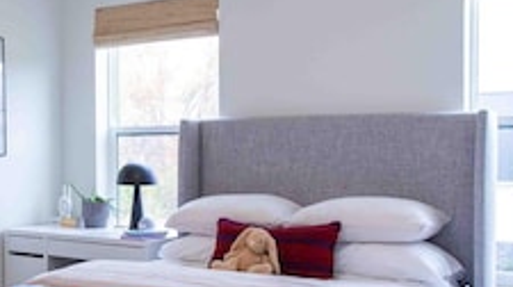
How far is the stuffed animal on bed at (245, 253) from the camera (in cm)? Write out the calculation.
Edges: (210, 263), (280, 264)
Real span: about 29.8 cm
Span in the image = sqrt((280 - 210)^2 + (264 - 263)^2) = 70 px
Focal length: about 700 px
Distance from the camera = focal length * real span / span in the image = 700 * 29.8 / 70 = 298.0 cm
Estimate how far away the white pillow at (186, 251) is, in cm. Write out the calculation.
Edges: (160, 246), (212, 255)
Real span: about 24.9 cm
Span in the image = sqrt((212 - 160)^2 + (255 - 246)^2) = 53 px
Distance from the camera = focal length * real span / span in the image = 700 * 24.9 / 53 = 328.9 cm
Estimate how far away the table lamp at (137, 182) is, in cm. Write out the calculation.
Edges: (150, 169), (129, 230)
Real span: about 36.3 cm
Span in the image = sqrt((150 - 129)^2 + (230 - 169)^2) = 65 px
Distance from the camera = focal length * real span / span in the image = 700 * 36.3 / 65 = 390.9 cm
